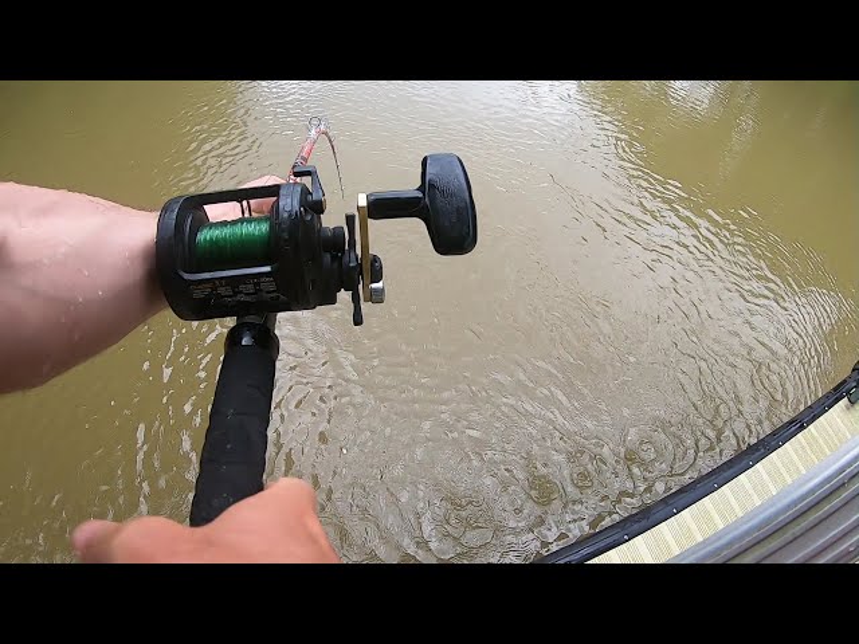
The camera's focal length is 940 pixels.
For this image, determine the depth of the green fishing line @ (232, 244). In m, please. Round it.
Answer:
About 0.54 m.
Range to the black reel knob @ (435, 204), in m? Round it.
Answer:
About 0.54 m.
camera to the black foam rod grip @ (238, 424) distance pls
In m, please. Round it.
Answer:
About 0.51 m.
